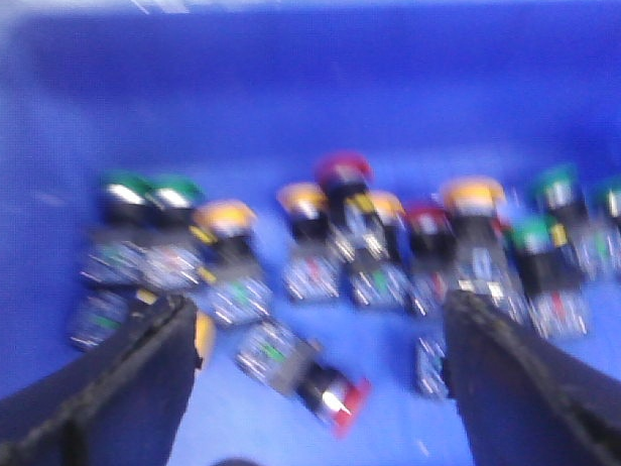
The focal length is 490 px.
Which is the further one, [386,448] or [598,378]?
[386,448]

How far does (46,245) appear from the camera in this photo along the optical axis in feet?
0.94

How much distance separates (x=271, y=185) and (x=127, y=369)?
0.933ft

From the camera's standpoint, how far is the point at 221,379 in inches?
12.57

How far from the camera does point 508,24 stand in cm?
27.4

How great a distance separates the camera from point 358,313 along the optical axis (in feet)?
1.08

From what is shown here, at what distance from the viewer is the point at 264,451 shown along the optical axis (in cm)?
30.4

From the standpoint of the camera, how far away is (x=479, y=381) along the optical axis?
0.328ft

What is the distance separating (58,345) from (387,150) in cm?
25.3

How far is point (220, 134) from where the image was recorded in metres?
0.34

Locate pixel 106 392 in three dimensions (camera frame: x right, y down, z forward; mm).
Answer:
(-30, 24, 76)

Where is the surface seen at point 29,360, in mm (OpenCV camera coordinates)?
(-146, 66, 263)

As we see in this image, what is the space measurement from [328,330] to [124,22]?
213 millimetres

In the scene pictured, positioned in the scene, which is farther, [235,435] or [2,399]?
[235,435]

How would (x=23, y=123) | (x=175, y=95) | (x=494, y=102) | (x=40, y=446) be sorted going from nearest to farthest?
1. (x=40, y=446)
2. (x=23, y=123)
3. (x=175, y=95)
4. (x=494, y=102)

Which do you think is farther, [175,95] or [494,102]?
[494,102]

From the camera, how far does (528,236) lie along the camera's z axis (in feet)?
1.05

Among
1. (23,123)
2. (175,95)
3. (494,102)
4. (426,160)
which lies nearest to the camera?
(23,123)

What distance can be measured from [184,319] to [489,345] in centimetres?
6.2

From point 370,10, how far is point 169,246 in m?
0.18

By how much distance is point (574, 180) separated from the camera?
334mm

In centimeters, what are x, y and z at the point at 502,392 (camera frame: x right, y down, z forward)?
(3.4, 2.8, 9.0)

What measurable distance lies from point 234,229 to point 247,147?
6.8 cm
